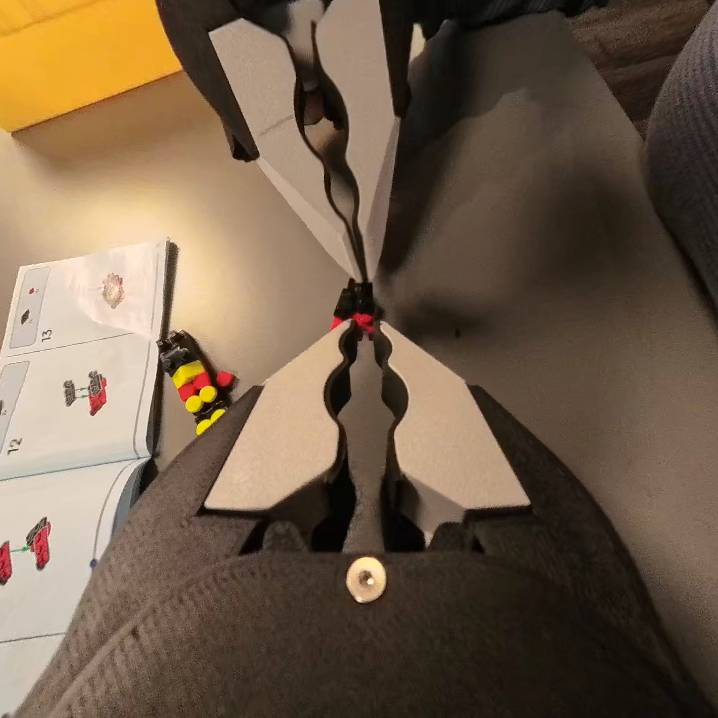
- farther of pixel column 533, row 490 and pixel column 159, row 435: Pixel column 159, row 435.
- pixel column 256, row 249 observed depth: 20.1 centimeters.
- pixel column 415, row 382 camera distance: 9.7 centimeters.
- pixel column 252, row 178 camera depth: 22.1 centimeters.
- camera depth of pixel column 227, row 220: 21.2 centimeters.
